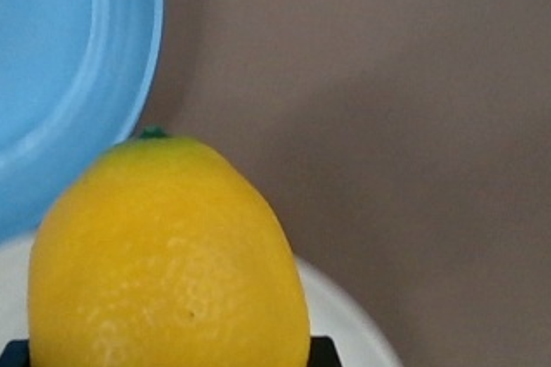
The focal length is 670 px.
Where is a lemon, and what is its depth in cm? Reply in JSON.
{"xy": [168, 319], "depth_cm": 12.3}
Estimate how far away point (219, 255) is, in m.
0.13
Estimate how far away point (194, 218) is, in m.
0.13
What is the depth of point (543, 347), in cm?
27.7
